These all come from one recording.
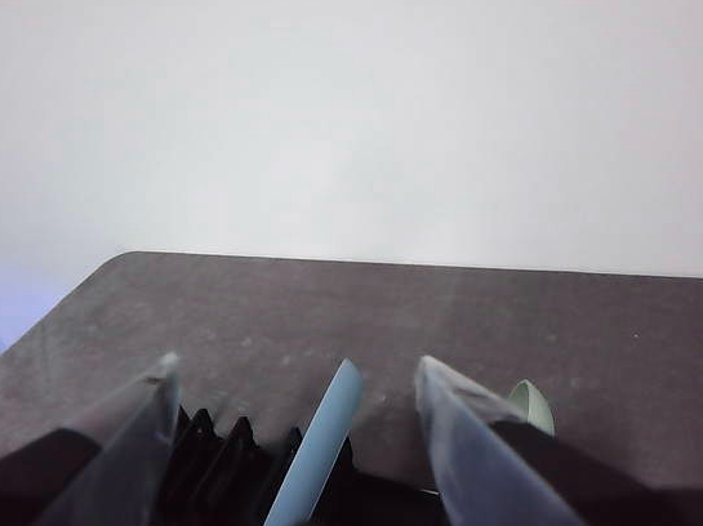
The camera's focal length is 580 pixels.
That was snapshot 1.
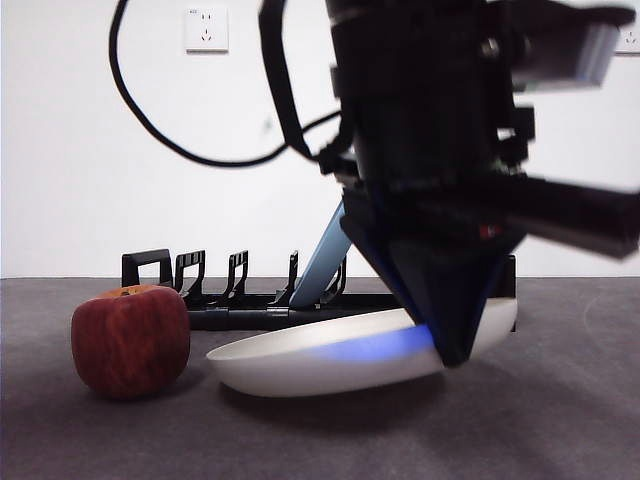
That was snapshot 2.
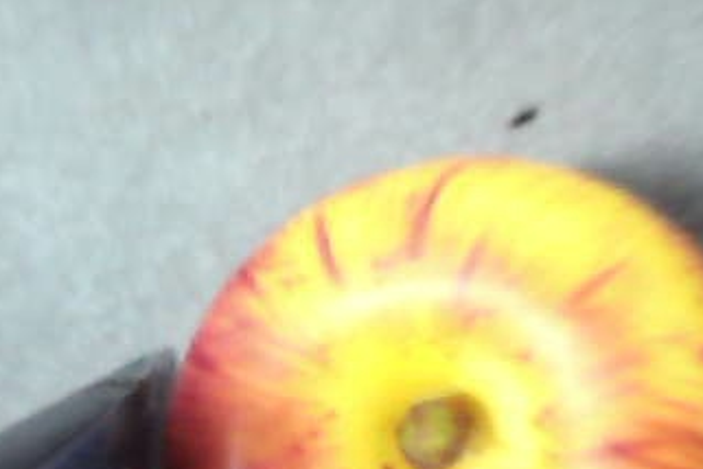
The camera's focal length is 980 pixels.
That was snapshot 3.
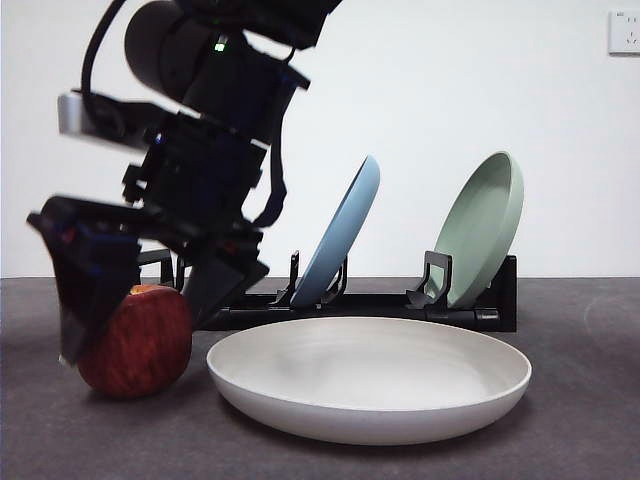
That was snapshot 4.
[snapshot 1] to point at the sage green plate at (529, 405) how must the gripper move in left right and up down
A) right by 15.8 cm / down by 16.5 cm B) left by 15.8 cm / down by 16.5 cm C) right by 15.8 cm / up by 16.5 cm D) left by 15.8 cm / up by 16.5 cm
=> A) right by 15.8 cm / down by 16.5 cm
